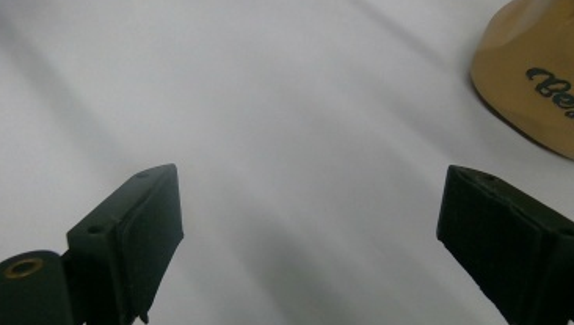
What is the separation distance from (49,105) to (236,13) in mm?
105

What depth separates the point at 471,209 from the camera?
8.4 cm

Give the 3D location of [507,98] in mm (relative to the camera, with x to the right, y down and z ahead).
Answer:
(96, -28, 150)

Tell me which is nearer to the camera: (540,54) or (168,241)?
(168,241)

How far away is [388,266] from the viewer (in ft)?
0.46

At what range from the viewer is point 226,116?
0.536 ft

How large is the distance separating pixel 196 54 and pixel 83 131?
66mm

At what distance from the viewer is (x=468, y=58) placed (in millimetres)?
177

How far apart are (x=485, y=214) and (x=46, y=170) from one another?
0.566 feet

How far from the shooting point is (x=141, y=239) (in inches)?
2.83

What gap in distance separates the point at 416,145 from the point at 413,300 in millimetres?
68

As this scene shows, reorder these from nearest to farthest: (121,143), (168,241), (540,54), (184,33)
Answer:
(168,241), (540,54), (121,143), (184,33)

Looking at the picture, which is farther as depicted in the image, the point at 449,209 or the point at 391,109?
the point at 391,109

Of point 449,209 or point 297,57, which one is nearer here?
point 449,209

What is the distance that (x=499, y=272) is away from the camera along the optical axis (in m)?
0.07

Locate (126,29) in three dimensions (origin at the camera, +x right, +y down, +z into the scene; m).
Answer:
(-0.085, -0.071, 0.180)

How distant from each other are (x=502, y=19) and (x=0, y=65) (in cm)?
24.3

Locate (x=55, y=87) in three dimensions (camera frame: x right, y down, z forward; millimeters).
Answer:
(-115, -37, 167)

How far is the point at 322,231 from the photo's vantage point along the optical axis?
0.14 meters

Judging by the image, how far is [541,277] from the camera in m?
0.07

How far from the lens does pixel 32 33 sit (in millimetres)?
178

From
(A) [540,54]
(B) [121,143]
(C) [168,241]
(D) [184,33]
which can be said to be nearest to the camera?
(C) [168,241]

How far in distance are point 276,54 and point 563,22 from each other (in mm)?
115
